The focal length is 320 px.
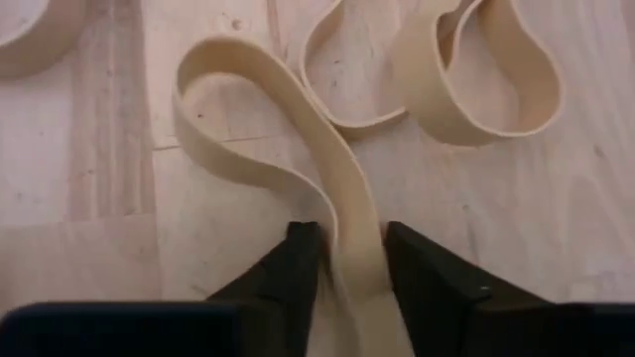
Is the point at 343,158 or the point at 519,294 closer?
the point at 519,294

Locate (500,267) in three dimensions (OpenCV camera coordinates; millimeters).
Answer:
(56, 27, 98)

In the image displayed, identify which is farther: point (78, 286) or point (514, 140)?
point (514, 140)

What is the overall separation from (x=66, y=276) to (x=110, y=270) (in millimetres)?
10

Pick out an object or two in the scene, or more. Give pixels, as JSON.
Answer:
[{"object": "tan rubber band", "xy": [355, 243]}]

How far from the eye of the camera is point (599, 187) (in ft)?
0.329

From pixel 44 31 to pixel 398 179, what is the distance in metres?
0.104

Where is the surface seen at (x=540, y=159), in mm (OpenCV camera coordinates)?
(70, -6, 101)

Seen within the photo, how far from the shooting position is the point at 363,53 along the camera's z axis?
0.343ft

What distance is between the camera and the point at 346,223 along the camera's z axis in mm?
94

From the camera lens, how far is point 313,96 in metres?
0.094

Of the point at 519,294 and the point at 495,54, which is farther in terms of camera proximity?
the point at 495,54

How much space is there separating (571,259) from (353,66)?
0.090 m

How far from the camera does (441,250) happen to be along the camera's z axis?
81 mm

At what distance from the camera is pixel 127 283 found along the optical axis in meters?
0.084

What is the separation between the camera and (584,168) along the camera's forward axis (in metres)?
0.101

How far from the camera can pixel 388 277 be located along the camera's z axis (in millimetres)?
92

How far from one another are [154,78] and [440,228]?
0.313 ft
